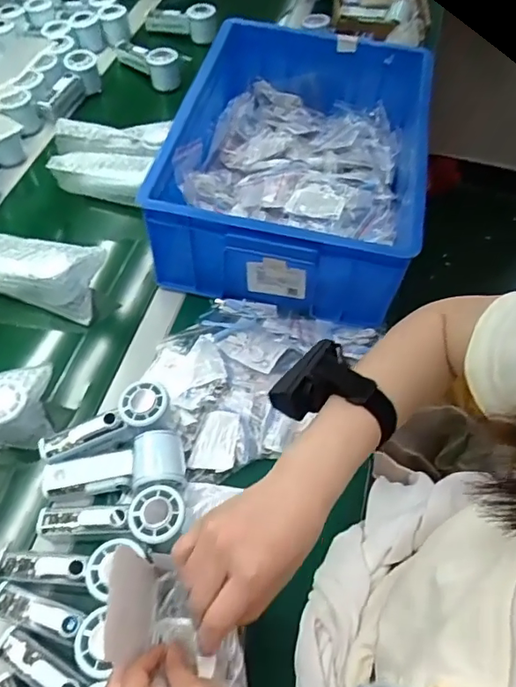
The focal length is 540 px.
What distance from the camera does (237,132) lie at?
84.1 cm

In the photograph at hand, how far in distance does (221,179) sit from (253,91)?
8.19 inches

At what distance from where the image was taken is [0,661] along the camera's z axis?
496mm

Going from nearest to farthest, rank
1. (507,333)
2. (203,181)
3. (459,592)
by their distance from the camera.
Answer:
(459,592) < (507,333) < (203,181)

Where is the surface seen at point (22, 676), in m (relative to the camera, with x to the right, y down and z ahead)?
(-0.212, 0.300, 0.488)

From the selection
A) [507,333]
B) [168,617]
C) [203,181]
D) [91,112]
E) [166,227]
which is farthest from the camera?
[91,112]

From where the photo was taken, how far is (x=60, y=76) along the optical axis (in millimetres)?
996

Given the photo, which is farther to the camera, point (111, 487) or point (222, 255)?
point (222, 255)

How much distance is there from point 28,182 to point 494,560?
950mm

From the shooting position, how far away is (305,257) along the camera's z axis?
2.138 ft

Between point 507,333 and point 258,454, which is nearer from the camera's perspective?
point 507,333

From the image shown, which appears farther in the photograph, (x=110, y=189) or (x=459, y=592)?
(x=110, y=189)

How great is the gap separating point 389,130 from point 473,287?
3.860 ft

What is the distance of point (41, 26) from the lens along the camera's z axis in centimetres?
110.0

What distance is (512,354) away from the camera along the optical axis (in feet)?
1.159

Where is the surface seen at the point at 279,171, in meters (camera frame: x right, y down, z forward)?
(0.032, -0.254, 0.797)

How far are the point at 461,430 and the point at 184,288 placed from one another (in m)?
0.591

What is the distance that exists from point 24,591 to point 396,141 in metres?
0.806

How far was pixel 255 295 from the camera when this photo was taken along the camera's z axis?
759mm

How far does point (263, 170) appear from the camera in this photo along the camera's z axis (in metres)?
0.799

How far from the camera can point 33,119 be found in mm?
959

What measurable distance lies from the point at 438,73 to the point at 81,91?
2.074ft

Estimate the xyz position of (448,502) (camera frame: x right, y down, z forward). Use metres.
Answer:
(0.168, 0.140, 0.477)
